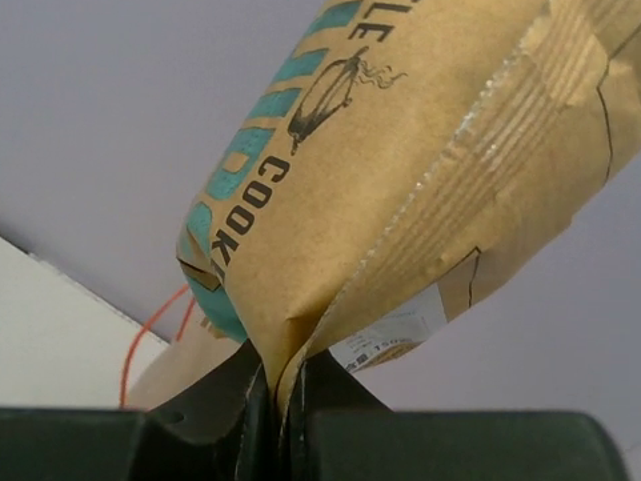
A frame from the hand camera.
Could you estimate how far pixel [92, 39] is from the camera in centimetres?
52.4

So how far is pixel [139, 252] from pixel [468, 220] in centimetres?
62.0

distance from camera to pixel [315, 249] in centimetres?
9.6

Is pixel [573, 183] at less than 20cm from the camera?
Yes.

